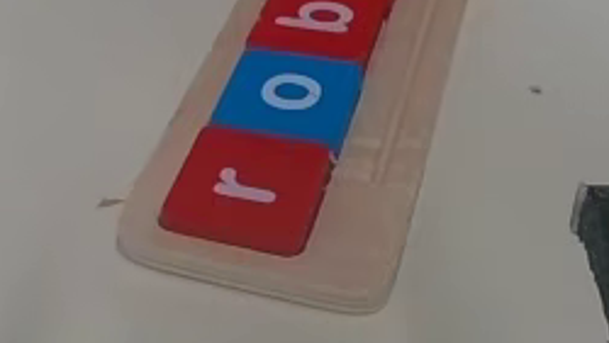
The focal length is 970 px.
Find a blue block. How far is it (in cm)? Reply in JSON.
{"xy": [283, 93], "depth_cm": 26.3}
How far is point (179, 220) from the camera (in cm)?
23.6
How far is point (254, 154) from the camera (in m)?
0.247
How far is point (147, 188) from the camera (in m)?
0.254
